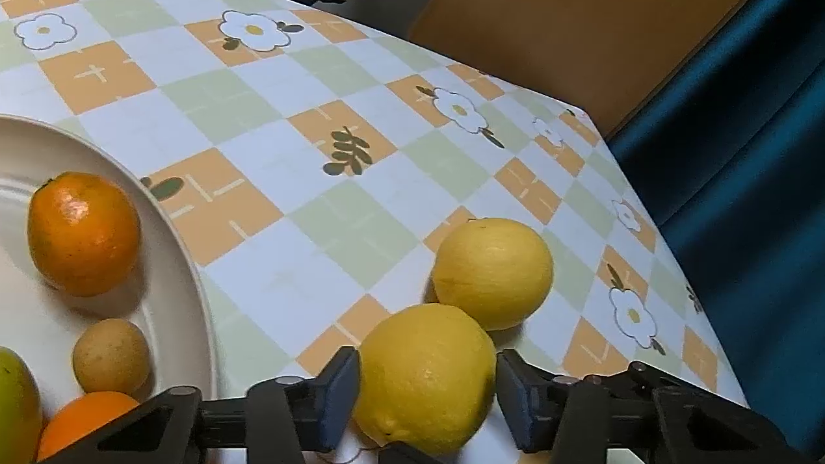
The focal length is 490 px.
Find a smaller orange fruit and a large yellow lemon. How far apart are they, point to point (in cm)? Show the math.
Smaller orange fruit: at (84, 225), depth ≈ 12.7 cm
Large yellow lemon: at (492, 269), depth ≈ 22.2 cm
Offset across the image ≈ 14.0 cm
Depth offset = 22.2 − 12.7 = 9.5 cm
Distance = √(offset across the image² + depth offset²) = √(14.0² + 9.5²) = 16.9 cm
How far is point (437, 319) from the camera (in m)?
0.17
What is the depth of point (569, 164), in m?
0.46
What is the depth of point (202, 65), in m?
0.27
